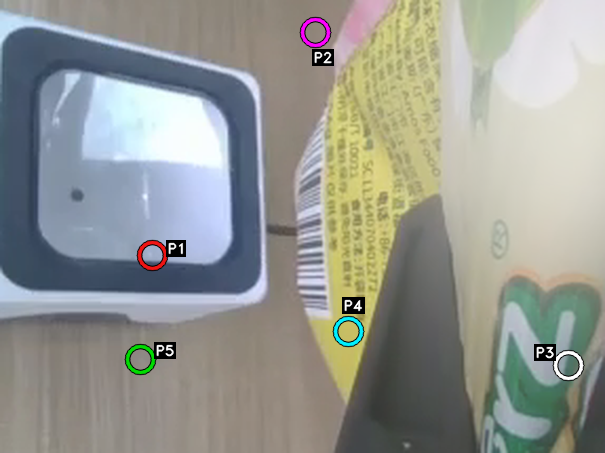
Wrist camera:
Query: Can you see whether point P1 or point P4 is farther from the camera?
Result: point P1
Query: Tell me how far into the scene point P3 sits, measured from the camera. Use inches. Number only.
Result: 2.4
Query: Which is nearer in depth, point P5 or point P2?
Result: point P5
